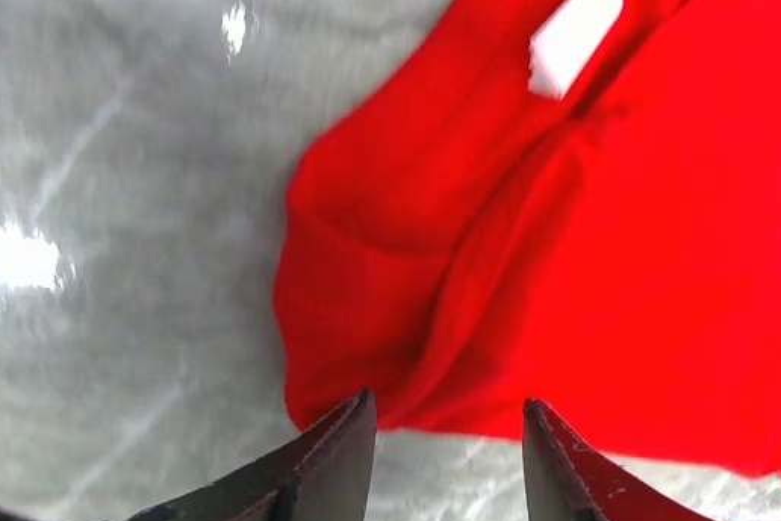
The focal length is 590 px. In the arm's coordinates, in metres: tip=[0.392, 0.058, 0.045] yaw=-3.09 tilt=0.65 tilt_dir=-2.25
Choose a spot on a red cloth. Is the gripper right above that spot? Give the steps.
Red cloth: pixel (696, 253)
Where the gripper would land: (429, 389)
Gap right in the image ≈ 0.090 m
Gap up in the image ≈ 0.027 m
Image right, in the arm's axes = (cos(yaw), sin(yaw)) = (cos(-3.09), sin(-3.09)) = (-0.999, -0.052)
Image up, in the arm's axes = (-sin(yaw), cos(yaw)) = (0.052, -0.999)
Move = gap right · image right + gap up · image up = 0.090 · (-0.999, -0.052) + 0.027 · (0.052, -0.999) = (-0.089, -0.032) m
Target = tip + move = (0.392, 0.058) + (-0.089, -0.032) = (0.303, 0.026) m
Length of the move = √((-0.089)² + (-0.032)²) = 0.095 m
Lined up (within 0.02 m)? 0.095 ≥ 0.02, so no
